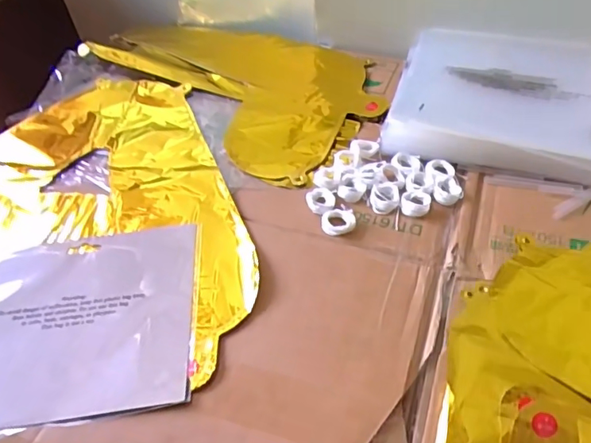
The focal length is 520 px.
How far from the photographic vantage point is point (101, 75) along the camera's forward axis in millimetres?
689

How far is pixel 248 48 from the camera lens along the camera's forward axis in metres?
0.725

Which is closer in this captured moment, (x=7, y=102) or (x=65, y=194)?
(x=65, y=194)

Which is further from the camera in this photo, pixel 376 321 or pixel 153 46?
pixel 153 46

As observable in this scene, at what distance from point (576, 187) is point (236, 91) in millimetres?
393

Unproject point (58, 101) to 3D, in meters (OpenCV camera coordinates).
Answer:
(-0.290, -0.148, 0.659)

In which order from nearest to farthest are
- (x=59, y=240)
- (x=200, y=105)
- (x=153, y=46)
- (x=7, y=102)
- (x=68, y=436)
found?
(x=68, y=436), (x=59, y=240), (x=200, y=105), (x=153, y=46), (x=7, y=102)

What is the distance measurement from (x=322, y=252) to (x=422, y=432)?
0.168 metres

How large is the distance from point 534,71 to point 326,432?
47.0cm

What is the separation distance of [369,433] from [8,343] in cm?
28.9

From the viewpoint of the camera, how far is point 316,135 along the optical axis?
1.833ft

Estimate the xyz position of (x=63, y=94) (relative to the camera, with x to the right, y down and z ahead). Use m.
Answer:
(-0.288, -0.159, 0.668)

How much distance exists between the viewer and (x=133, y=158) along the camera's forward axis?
56.3cm

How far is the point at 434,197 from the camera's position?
48.0cm

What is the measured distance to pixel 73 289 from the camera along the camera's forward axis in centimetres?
45.2

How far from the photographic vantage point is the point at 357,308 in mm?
406

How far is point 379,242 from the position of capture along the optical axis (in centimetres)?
45.3

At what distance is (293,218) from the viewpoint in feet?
1.570

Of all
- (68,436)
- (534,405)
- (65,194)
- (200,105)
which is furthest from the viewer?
(200,105)

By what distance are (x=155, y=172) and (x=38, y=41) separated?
62.5 cm

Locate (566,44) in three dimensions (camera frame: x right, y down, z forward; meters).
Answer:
(0.333, -0.217, 0.617)

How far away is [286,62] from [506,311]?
440 mm

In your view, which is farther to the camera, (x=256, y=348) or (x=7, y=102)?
(x=7, y=102)
